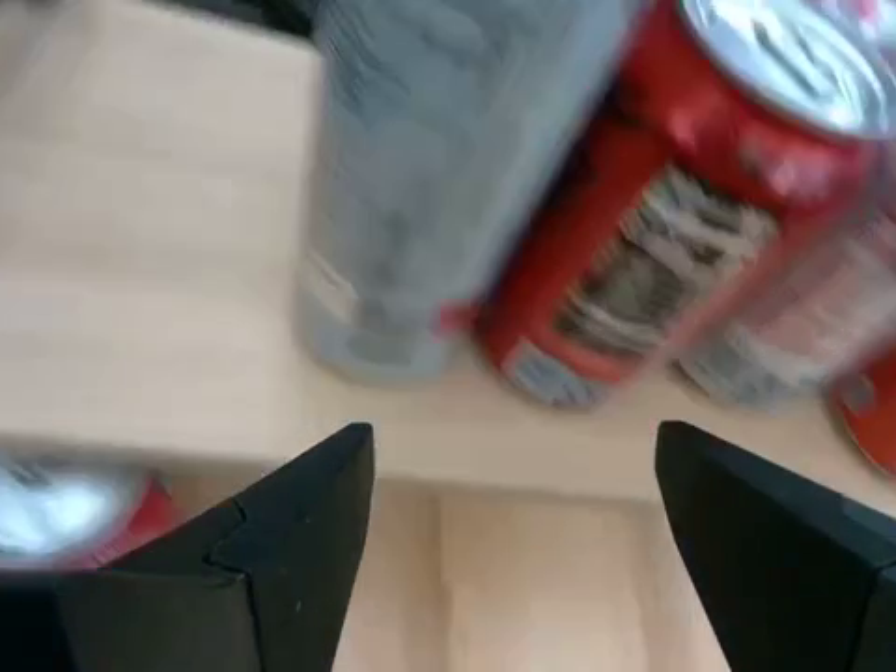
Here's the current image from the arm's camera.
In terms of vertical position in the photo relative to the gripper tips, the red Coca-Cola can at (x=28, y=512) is further down.
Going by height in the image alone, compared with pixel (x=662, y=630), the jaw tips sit higher.
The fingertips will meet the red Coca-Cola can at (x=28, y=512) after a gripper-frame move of 0.132 m left, 0.048 m down and 0.043 m forward.
